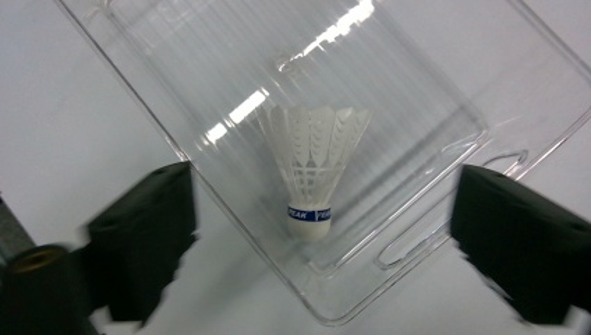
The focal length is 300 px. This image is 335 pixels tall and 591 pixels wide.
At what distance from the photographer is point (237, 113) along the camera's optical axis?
208 millimetres

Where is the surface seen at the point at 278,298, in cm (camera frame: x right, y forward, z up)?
(-1.1, 19.5, -8.4)

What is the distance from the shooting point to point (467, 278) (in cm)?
19.3

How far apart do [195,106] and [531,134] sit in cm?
22.8

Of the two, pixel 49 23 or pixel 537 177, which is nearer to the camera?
pixel 537 177

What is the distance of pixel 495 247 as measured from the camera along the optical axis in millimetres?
74

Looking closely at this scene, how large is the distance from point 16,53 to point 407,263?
312 millimetres

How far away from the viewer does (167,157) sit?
20.7 cm

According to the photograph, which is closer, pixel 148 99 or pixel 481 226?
pixel 481 226

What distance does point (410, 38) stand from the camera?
209 mm

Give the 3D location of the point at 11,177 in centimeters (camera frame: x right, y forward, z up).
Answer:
(-19.9, 21.1, -0.7)

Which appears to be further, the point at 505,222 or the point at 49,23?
the point at 49,23

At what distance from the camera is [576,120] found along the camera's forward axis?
200mm

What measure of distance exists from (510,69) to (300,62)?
144 mm

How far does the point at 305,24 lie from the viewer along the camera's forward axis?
212 millimetres

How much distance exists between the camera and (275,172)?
8.01 inches

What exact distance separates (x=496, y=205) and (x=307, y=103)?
149 mm
